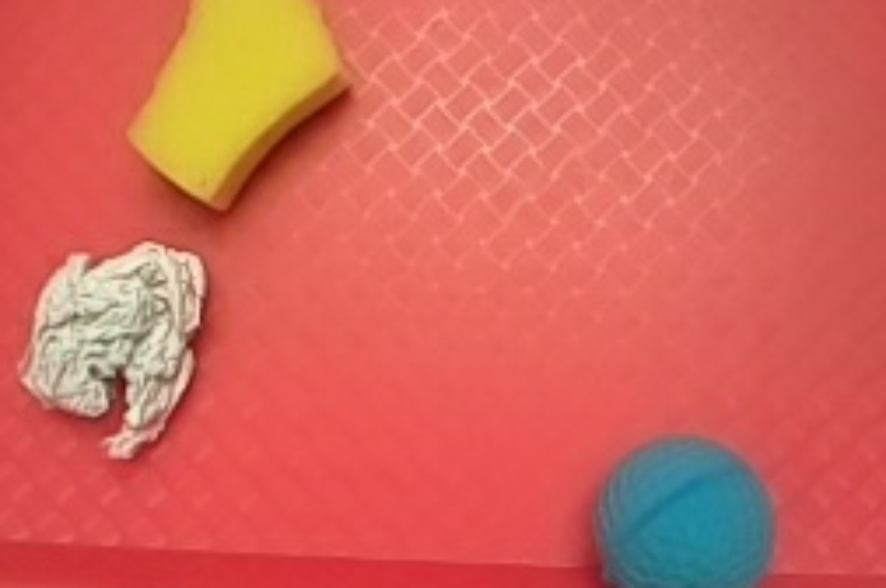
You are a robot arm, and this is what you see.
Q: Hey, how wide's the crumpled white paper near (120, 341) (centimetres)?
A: 4.3 cm
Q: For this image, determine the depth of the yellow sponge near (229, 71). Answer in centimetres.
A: 29.9 cm
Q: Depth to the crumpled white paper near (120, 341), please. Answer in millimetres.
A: 302 mm
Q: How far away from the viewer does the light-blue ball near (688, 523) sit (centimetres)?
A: 29.0 cm
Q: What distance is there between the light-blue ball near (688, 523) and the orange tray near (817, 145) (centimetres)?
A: 11.1 cm
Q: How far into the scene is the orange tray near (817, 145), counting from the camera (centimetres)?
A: 31.8 cm
